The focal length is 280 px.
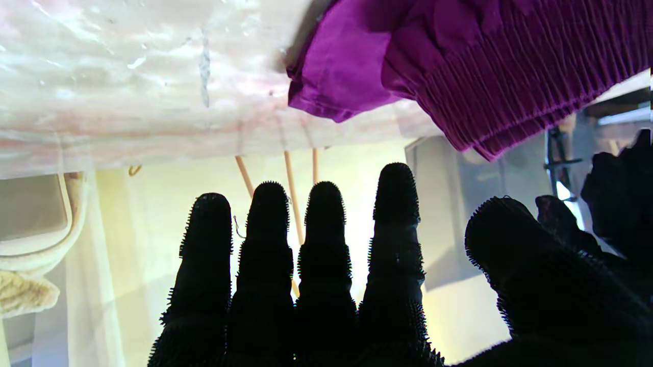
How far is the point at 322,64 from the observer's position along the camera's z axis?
21.4cm

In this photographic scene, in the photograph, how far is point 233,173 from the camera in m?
0.532

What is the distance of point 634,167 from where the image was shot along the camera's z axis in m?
0.191

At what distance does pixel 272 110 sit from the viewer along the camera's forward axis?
30.7 centimetres

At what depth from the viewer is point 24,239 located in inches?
14.92

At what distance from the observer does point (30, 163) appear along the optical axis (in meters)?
0.322

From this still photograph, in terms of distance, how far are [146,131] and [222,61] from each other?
6.21 inches

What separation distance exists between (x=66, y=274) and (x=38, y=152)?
0.202 meters

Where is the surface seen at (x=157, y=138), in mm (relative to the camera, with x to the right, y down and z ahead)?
(-194, -57, 327)

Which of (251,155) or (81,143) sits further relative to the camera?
(251,155)

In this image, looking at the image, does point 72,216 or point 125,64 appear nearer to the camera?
point 125,64

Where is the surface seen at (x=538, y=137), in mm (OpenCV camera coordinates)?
(691, -157, 885)

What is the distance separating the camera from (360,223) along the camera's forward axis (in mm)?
637

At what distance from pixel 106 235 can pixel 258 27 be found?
1.438 feet

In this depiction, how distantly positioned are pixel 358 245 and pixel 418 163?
258mm

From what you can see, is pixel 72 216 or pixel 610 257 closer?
pixel 610 257

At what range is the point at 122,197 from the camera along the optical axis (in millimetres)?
455
